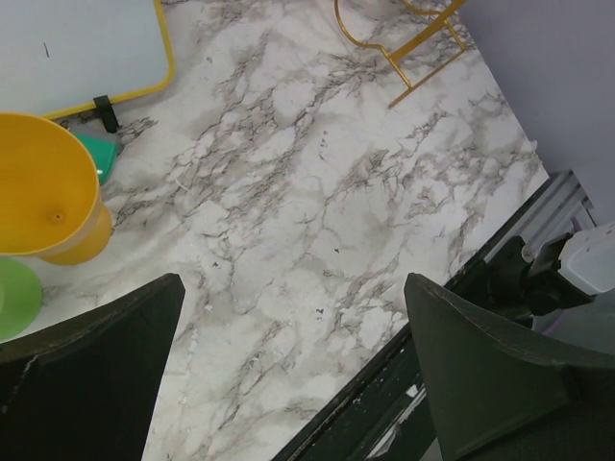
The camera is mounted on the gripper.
[request] What's the forward offset of the yellow cup at 54,215 from the fingertips along the tool axis (mm)? Format: JSON
[reply] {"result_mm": 132}
[request] Does the yellow cup at 54,215 appear on the right-hand side relative to the gripper? Format: JSON
[reply] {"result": false}
